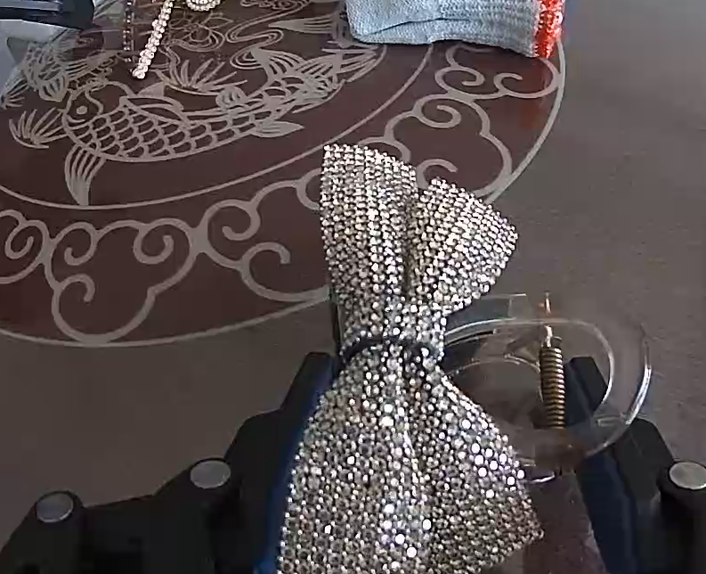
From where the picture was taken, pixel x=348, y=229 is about 0.11 metres away.
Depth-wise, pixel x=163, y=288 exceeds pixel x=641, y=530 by 0.08 metres.
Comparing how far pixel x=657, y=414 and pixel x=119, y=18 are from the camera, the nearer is pixel x=657, y=414.
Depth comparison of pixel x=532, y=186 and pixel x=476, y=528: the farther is pixel x=532, y=186.
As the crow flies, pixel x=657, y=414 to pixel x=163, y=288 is 0.14 metres.
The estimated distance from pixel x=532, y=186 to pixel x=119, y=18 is 0.23 metres.
